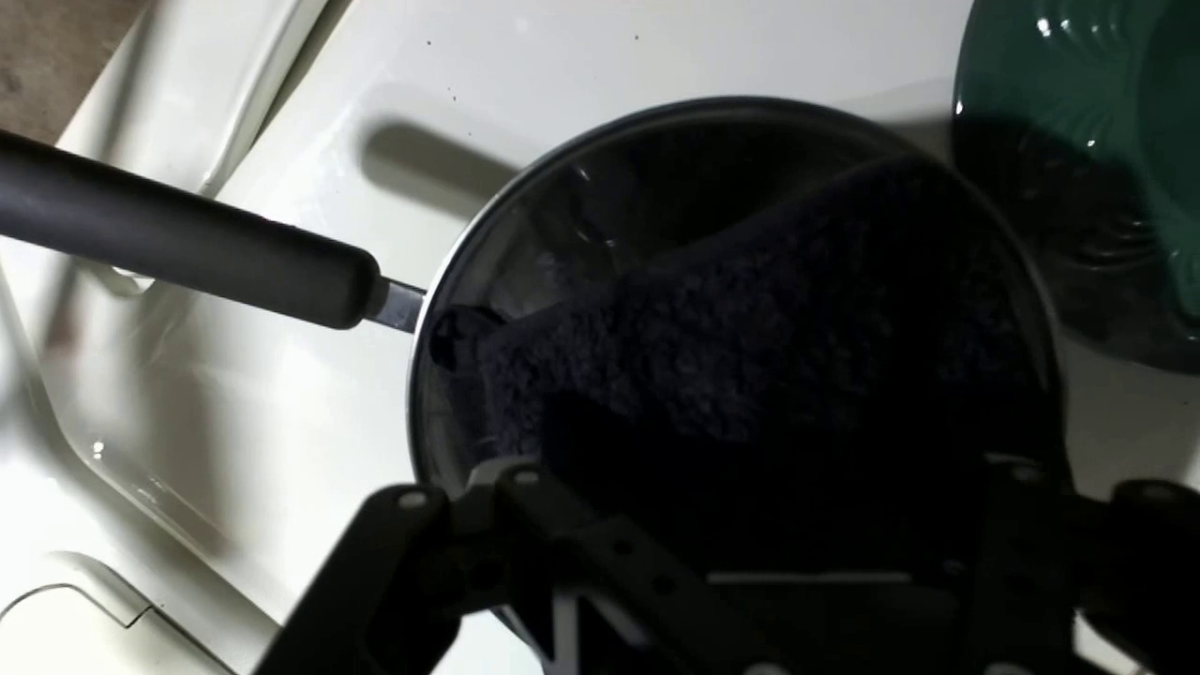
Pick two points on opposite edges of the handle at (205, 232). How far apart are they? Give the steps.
Physical size ≈ 2.7 cm
Edges: (187, 288), (216, 201)
Size in the image = √((216 - 187)² + (288 - 201)²) = 92 px
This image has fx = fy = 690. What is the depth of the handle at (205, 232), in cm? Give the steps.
Distance from the camera = focal length · physical size / size in the image = 690 · 2.7 / 92 = 20.3 cm
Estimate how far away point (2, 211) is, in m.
0.190
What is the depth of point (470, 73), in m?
0.305
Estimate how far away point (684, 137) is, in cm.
19.0
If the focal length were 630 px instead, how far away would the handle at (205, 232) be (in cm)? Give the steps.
Distance from the camera = focal length · physical size / size in the image = 630 · 2.7 / 92 = 18.5 cm
